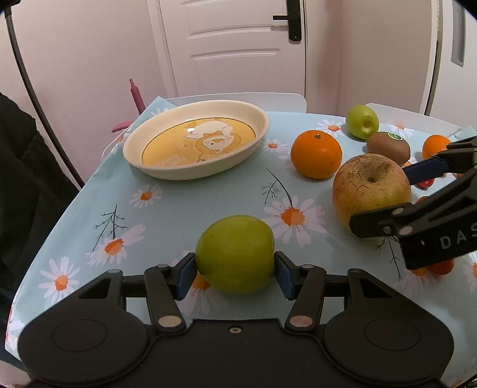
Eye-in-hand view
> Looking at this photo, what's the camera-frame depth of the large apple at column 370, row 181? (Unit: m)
About 0.154 m from the camera.
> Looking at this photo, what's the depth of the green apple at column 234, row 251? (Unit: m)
About 0.124 m from the camera.
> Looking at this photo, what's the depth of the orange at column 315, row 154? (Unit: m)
About 0.212 m from the camera.
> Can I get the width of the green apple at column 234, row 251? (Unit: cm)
4.8 cm wide.
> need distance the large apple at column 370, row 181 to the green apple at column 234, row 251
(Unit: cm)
Estimated: 12.1 cm.
